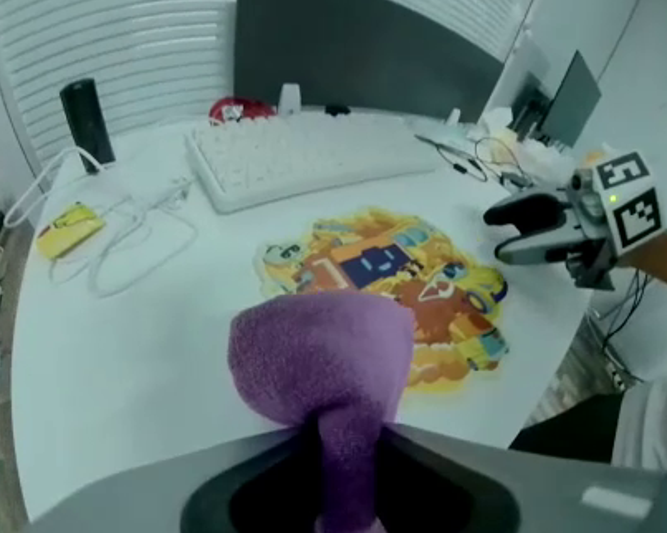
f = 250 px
> Which lies at a shorter distance from the camera: the surface at (421, 111) or the surface at (503, 429)?
the surface at (503, 429)
> For this image, determine the depth of the cloth located at (320, 363).
88 millimetres
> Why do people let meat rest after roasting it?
Resting lets the juices settle back through the meat, so less runs out when it's sliced.
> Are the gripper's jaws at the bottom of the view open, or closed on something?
They're closed on a purple cloth.
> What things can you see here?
I can see a purple cloth, a white keyboard, a monitor, a colourful puzzle-like picture, some cables, a black upright object, a yellow item and another gripper with black-and-white markers.
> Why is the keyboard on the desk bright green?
It's actually white.
